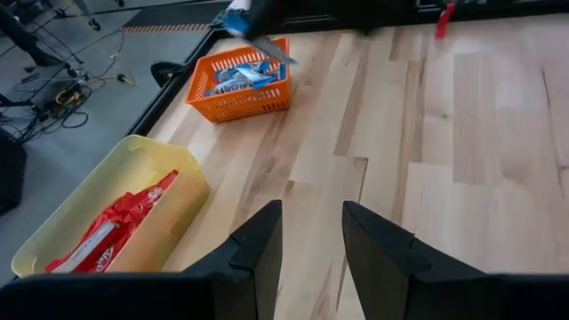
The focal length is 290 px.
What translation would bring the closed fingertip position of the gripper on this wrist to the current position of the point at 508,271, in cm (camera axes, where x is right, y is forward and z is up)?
(17.1, 12.3, -7.0)

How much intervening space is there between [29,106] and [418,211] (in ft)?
10.897

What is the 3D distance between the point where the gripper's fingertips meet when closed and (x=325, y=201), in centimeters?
21.0

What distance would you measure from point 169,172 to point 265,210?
33.9 cm

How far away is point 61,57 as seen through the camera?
303.2 centimetres

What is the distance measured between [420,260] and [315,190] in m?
0.266

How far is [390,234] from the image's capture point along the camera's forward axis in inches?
3.02

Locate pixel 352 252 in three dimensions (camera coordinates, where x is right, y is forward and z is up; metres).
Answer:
(0.021, 0.093, -0.029)

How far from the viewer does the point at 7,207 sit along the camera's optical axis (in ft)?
5.960

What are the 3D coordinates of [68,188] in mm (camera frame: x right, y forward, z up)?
(-1406, 1830, -167)

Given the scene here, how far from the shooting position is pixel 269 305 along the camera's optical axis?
0.253ft

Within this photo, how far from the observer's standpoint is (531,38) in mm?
382

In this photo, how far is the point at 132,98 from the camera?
2323 mm

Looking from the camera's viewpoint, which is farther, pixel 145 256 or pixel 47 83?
pixel 47 83

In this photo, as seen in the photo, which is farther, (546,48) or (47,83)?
(47,83)

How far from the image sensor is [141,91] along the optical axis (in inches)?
92.35

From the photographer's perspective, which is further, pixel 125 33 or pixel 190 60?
pixel 125 33

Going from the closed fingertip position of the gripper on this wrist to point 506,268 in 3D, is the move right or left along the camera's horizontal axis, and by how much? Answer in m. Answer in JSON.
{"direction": "right", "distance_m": 0.171}

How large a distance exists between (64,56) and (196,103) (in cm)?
364.9

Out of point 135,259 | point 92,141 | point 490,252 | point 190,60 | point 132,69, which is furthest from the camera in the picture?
point 132,69

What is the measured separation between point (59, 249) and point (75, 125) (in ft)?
8.101

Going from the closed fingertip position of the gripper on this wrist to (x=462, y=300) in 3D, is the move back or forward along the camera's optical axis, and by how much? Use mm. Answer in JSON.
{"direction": "back", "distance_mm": 65}

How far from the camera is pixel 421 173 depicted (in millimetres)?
306

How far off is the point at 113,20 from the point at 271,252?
178.30 inches

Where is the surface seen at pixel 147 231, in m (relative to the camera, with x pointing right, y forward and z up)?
(-0.139, 0.285, -0.068)

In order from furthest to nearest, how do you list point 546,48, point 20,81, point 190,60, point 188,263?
point 20,81 → point 190,60 → point 546,48 → point 188,263

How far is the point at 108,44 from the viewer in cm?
315.9
